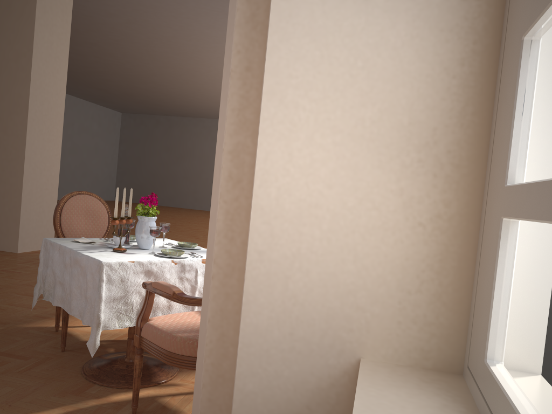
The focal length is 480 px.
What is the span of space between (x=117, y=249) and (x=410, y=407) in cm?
201

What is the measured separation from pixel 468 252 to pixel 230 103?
54 centimetres

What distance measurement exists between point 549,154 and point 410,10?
1.19 feet

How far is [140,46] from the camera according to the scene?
1063 cm

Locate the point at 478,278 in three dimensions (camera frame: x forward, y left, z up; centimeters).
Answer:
(67, -29, -9)

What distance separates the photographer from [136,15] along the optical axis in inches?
341

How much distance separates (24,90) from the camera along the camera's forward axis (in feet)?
19.2

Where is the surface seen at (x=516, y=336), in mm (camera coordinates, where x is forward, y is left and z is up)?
(503, -253, -130)

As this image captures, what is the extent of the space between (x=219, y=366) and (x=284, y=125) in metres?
0.52

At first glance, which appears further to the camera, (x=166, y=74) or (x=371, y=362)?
(x=166, y=74)

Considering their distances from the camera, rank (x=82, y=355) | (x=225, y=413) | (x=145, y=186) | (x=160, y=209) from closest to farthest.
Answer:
(x=225, y=413) → (x=82, y=355) → (x=160, y=209) → (x=145, y=186)

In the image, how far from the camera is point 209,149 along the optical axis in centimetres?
2079

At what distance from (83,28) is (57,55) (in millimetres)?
4047

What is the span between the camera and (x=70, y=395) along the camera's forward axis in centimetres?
225

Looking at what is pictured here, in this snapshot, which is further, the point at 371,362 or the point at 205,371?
the point at 205,371

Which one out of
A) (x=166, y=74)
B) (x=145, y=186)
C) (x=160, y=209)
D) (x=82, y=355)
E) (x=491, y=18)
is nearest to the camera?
(x=491, y=18)

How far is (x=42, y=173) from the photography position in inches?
243

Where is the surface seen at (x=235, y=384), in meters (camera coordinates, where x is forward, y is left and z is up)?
(0.79, 0.07, -0.28)

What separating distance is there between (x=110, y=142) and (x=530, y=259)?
22141 millimetres

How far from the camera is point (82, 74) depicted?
14.1m

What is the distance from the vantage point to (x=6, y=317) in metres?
3.33

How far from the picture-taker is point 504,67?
649 mm

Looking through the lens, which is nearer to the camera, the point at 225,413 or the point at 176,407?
the point at 225,413
